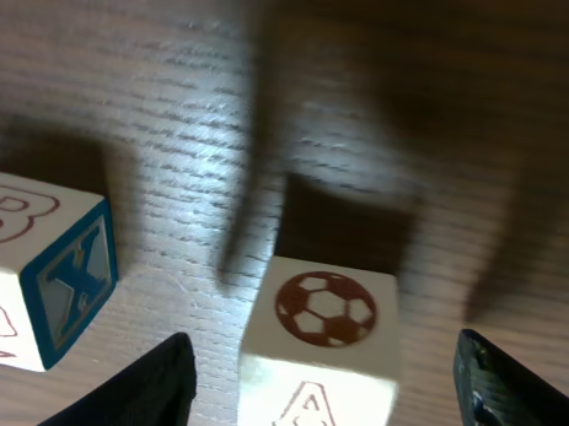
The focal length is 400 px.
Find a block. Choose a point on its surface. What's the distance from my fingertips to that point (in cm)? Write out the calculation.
Where the fingertips would meet: at (316, 365), depth ≈ 9.5 cm
Block: at (21, 257), depth ≈ 7.2 cm
Ahead = object depth - fingertip depth = 7.2 - 9.5 = -2.3 cm
Right of the fingertips ≈ -5.4 cm
Down from the fingertips ≈ -2.8 cm
Distance = √(ahead² + right² + down²) = √((-2.3)² + (-5.4)² + (-2.8)²) = 6.5 cm
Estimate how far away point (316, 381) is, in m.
0.07
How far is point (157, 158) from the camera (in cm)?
8.7
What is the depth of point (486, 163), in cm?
7.9
